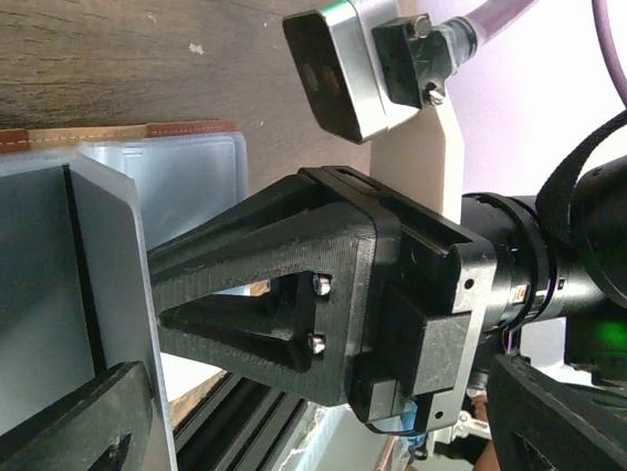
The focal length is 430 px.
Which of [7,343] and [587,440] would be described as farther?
[7,343]

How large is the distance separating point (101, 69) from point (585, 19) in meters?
0.616

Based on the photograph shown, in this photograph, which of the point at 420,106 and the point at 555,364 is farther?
the point at 555,364

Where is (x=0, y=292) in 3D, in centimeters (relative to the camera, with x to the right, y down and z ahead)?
(-7.9, 1.4, 10.8)

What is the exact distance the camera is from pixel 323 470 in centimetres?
39.8

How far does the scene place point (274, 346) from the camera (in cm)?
14.8

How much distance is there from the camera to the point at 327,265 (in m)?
0.126

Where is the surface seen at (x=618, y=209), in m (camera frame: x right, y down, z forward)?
(0.098, -0.008, 0.137)

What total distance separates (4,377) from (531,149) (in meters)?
0.657

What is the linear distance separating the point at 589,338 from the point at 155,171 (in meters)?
0.195

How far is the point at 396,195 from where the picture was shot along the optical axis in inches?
5.98

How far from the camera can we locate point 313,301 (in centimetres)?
13.4

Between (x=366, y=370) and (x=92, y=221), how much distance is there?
0.294 ft

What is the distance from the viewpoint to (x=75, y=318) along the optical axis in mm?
126

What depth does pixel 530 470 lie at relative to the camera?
0.261ft

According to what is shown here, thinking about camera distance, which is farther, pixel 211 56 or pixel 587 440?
pixel 211 56

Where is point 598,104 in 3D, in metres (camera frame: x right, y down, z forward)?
(0.378, -0.174, 0.563)

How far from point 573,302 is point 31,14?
0.205 meters

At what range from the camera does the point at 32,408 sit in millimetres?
116

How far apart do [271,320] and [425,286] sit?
0.065 m

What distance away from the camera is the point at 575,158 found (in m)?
0.149

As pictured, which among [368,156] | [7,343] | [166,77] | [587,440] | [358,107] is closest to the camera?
[587,440]

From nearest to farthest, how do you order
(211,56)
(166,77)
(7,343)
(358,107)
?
1. (7,343)
2. (358,107)
3. (166,77)
4. (211,56)
